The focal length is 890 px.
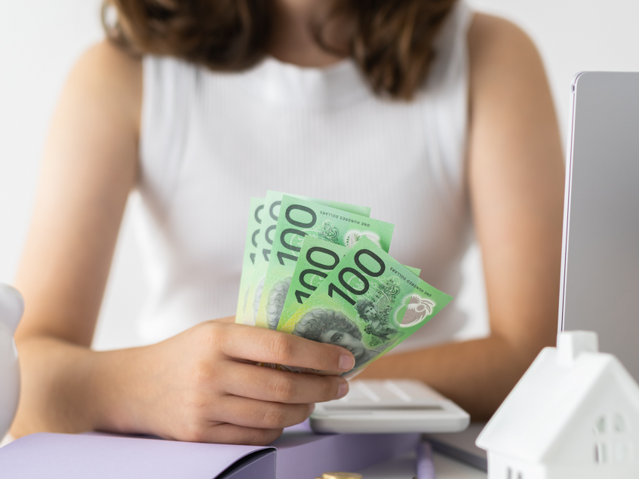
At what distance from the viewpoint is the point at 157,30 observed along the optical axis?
5.07ft

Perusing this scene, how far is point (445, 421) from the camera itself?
815mm

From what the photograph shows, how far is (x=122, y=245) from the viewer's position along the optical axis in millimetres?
2617

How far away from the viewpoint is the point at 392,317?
28.4 inches

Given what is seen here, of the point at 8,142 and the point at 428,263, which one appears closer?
the point at 428,263

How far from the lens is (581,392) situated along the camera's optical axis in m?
0.54

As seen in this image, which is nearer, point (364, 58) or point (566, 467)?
point (566, 467)

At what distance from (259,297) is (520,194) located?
760 millimetres

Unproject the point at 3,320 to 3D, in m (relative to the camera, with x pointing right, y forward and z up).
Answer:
(-0.29, 0.81, -0.07)

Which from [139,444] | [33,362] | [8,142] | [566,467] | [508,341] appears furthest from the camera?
[8,142]

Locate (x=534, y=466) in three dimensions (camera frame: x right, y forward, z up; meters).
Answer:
(0.13, 0.55, -0.14)

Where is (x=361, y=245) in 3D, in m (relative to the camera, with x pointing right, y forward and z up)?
(0.03, 0.69, 0.00)

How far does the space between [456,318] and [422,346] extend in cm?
21

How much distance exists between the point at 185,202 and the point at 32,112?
1.20 meters

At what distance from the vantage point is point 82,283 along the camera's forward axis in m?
1.35

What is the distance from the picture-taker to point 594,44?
2616 mm

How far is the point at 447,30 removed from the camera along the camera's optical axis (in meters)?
1.59

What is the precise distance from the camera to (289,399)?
2.46ft

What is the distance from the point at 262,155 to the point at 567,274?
94 cm

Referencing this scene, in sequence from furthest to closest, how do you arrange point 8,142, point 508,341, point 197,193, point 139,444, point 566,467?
point 8,142 → point 197,193 → point 508,341 → point 139,444 → point 566,467

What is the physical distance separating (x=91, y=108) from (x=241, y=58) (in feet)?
0.91

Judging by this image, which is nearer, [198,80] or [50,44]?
[198,80]

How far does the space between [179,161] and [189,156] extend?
0.07 feet
